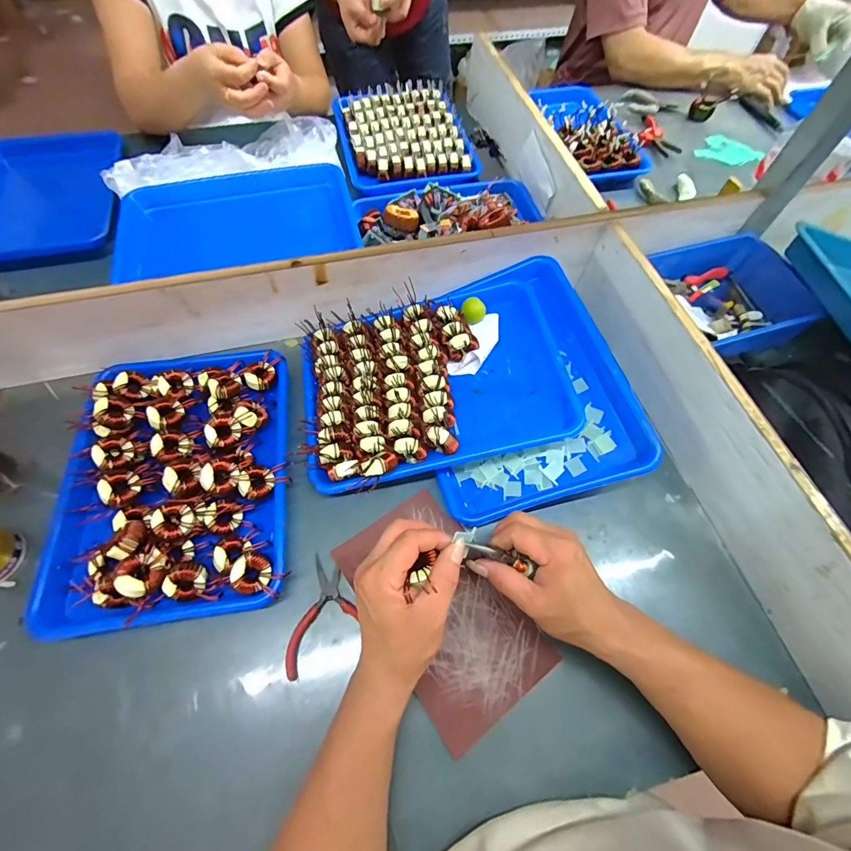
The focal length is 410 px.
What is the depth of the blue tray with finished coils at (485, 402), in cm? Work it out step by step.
Edge pixels: (307, 473), (582, 405)
Physical size ≈ 35.9 cm
Size in the image = √((582 - 307)² + (473 - 405)²) = 283 px
Depth = focal length · physical size / size in the image = 410 · 35.9 / 283 = 52.0 cm
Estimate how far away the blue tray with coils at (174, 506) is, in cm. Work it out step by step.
Edge pixels: (155, 361), (155, 624)
Physical size ≈ 30.4 cm
Size in the image = 624 - 361 = 263 px
Depth = focal length · physical size / size in the image = 410 · 30.4 / 263 = 47.4 cm
